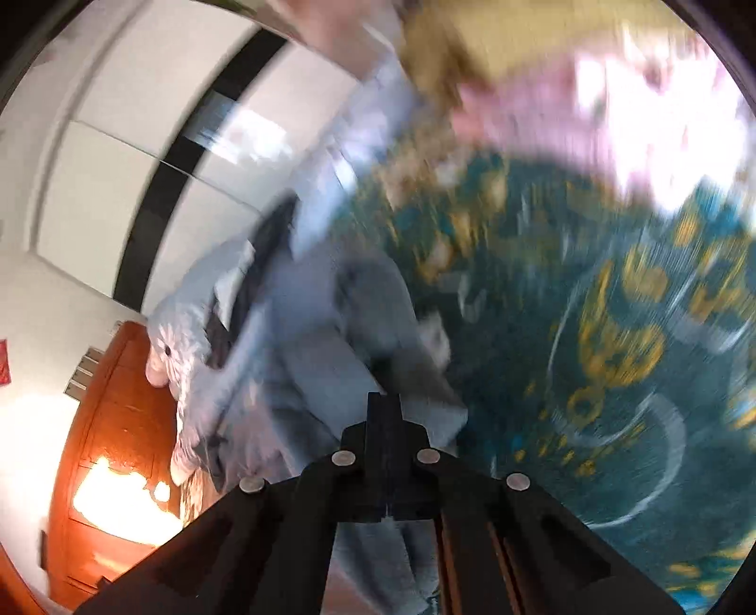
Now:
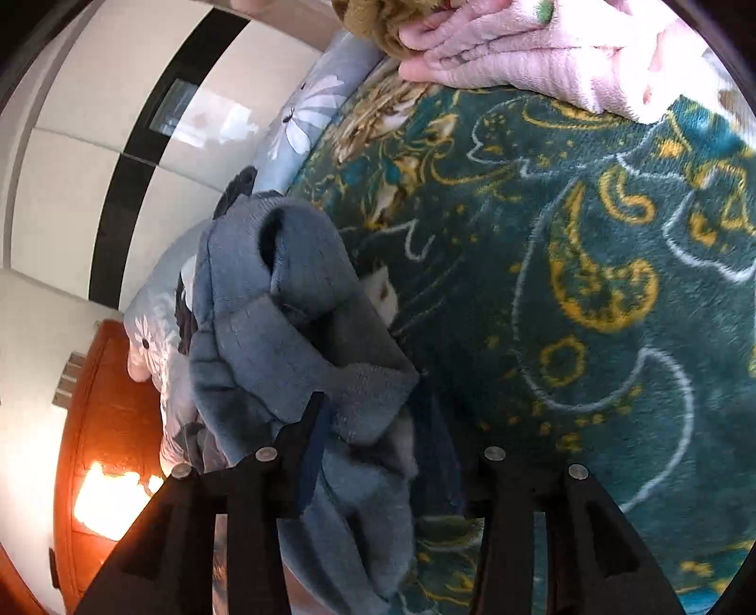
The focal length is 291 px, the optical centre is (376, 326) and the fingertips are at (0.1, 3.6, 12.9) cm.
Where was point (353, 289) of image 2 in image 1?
[414, 336]
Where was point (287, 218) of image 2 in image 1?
[360, 270]
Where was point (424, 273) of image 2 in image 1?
[474, 324]
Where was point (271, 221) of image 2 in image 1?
[345, 272]
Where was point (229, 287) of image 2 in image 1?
[301, 323]
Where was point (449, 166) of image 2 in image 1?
[499, 227]
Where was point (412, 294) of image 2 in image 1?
[463, 342]
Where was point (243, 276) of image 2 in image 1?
[315, 315]
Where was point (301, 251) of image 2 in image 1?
[370, 300]
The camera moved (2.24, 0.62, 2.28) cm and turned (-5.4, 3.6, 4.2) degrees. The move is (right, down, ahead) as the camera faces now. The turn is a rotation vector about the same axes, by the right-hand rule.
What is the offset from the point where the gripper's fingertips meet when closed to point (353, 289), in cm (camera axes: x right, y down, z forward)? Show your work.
Match in image 1: (414, 336)
Lens distortion: small
Corrected for the turn = (414, 336) rotated by (5.4, -3.6, -4.2) degrees = (395, 306)
Shift in x = 395 − 353 = 42 px
Pixels from centre = 395 − 376 = 19 px
Depth = (focal length × move right − pixels from centre × move ahead) / shift = (291 × 2.24 − 19 × 2.28) / 42 = (651.84 − 43.32) / 42 = 608.52 / 42 = 14.5 cm
Right of the camera = (x − centre x) × depth / focal length = (353 − 376) × 14.5 / 291 = -1.1 cm
Down from the camera = (y − centre y) × depth / focal length = (289 − 326) × 14.5 / 291 = -1.8 cm
From the fingertips = (right, down, depth) − fingertips = (-1.1, -1.8, 14.5) − (0.1, 3.6, 12.9) = (-1.2, -5.4, 1.6) cm
Between the fingers? no
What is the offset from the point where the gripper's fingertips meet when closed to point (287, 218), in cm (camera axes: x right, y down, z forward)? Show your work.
Match in image 1: (360, 270)
Lens distortion: too large to triangulate
Depth ≈ 13.7 cm
Right of the camera ≈ -4.6 cm
Down from the camera ≈ -5.5 cm
From the fingertips = (right, down, depth) − fingertips = (-4.6, -5.5, 13.7) − (0.1, 3.6, 12.9) = (-4.7, -9.1, 0.8) cm
Between the fingers? no
